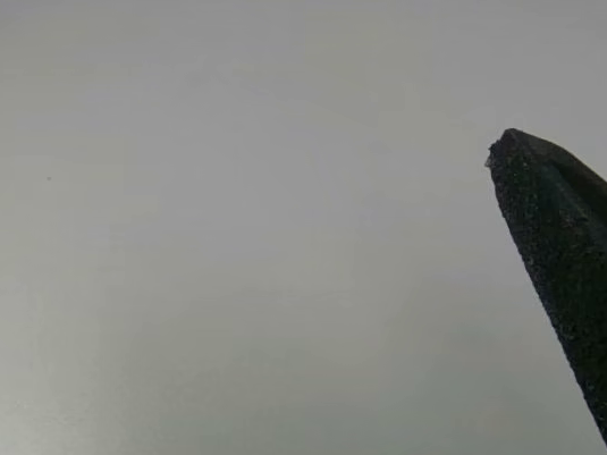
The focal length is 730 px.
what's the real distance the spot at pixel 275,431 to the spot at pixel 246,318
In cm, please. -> approx. 4.2 centimetres
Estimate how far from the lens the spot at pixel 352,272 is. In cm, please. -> approx. 26.9 centimetres
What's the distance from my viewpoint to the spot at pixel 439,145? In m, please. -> approx. 0.316 metres
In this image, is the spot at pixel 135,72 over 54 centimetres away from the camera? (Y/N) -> N
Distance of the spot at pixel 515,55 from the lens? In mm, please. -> approx. 362 millimetres
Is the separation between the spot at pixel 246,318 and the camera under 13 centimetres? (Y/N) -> N
